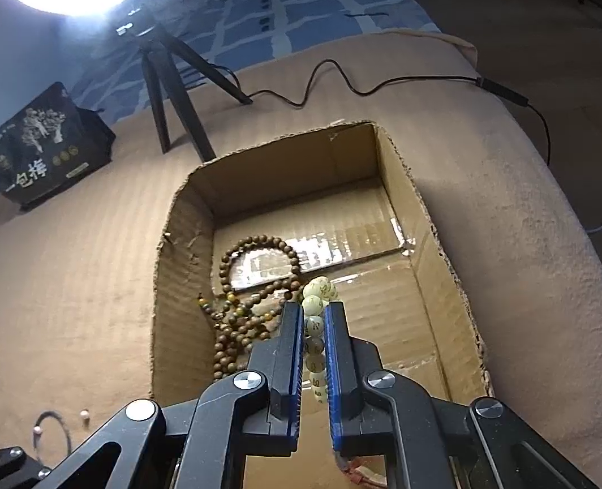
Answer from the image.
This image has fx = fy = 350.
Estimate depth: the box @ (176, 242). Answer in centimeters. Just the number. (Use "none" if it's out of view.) 25.3
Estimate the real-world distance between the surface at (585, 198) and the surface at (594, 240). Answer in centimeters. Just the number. 10.5
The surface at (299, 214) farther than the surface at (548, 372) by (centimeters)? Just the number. 11.6
